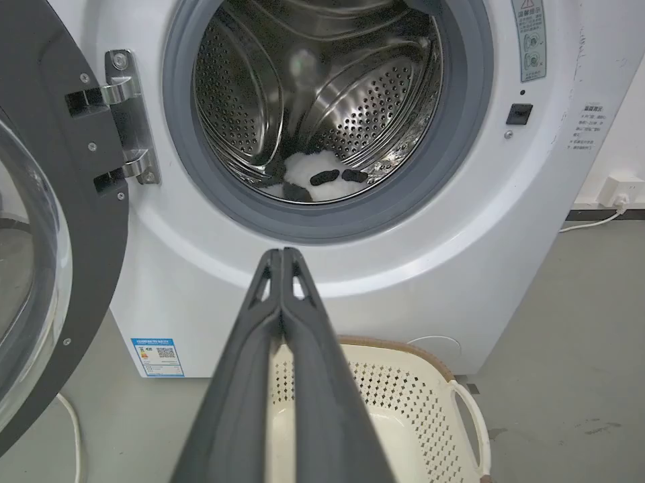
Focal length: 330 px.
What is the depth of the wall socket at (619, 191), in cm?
100.8
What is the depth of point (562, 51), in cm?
32.2
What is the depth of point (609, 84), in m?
0.327
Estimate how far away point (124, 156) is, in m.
0.377
